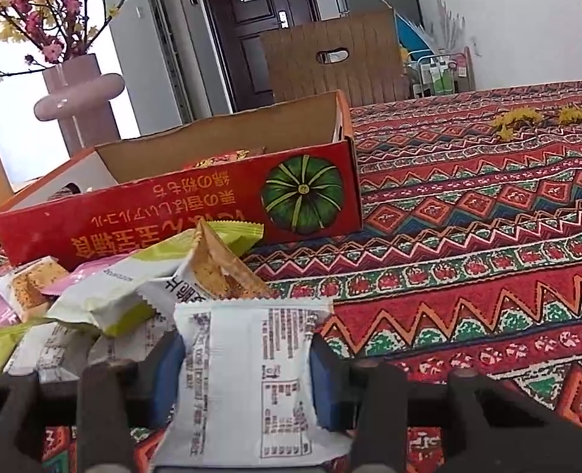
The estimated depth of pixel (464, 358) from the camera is 7.5 in.
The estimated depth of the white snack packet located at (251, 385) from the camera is 4.4 in.
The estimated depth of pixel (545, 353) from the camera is 7.0 in.
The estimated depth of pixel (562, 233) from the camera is 10.4 in.
